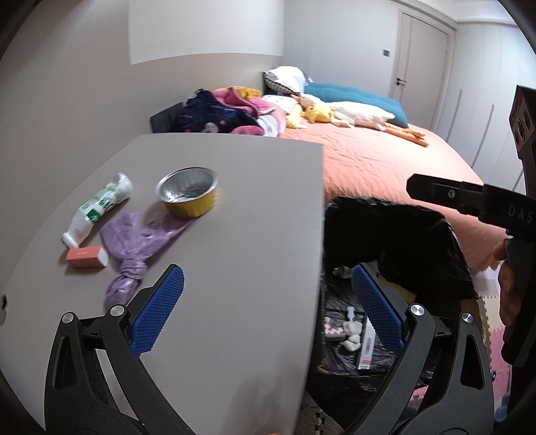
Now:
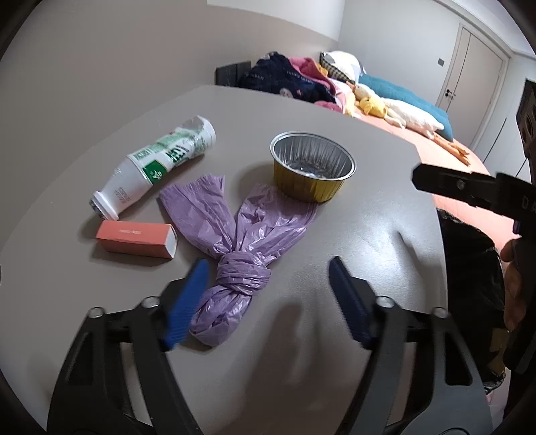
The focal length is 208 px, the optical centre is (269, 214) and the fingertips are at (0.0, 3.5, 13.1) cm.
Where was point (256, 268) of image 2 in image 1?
[135, 262]
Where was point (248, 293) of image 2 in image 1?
[130, 276]
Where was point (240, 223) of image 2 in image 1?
[138, 239]
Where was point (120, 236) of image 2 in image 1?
[77, 256]
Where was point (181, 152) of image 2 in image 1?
[107, 201]
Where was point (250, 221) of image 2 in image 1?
[144, 237]
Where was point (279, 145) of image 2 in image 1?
[166, 185]
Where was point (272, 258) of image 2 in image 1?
[148, 256]
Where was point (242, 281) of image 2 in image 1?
[127, 270]
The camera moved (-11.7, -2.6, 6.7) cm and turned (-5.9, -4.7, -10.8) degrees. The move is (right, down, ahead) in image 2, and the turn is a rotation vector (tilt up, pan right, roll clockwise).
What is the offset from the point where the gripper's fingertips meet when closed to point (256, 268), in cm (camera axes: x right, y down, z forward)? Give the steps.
Same point in image 1: (135, 262)
Lens distortion: too large to triangulate
Depth ≈ 12.0 cm
Right of the camera = (x - centre x) × depth / focal length = (256 - 269) × 12.0 / 208 = -0.8 cm
Down from the camera = (y - centre y) × depth / focal length = (268 - 214) × 12.0 / 208 = 3.1 cm
From the fingertips = (right, down, depth) - fingertips = (-0.8, 3.1, 12.0) - (0.0, 3.5, 13.1) = (-0.8, -0.4, -1.1) cm
Between the fingers? yes
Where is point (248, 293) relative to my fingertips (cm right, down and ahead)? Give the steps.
Same point in image 1: (130, 276)
Lens distortion: too large to triangulate
Depth ≈ 11.1 cm
Right of the camera ≈ -1.2 cm
Down from the camera ≈ 4.5 cm
From the fingertips = (right, down, depth) - fingertips = (-1.2, 4.5, 11.1) - (0.0, 3.5, 13.1) = (-1.2, 1.0, -2.0) cm
Between the fingers? yes
